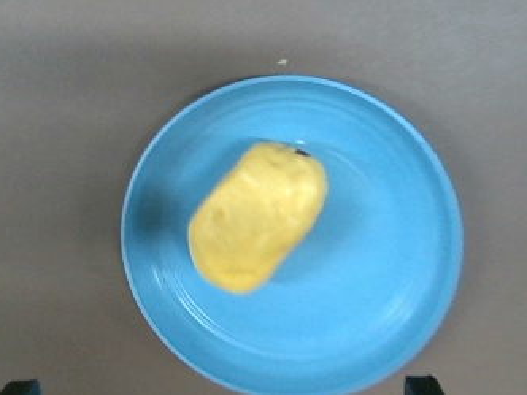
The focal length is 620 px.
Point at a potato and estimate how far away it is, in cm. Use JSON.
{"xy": [262, 210], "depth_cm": 33.7}
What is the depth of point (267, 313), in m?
0.388
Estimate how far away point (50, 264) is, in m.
0.404
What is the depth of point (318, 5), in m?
0.354
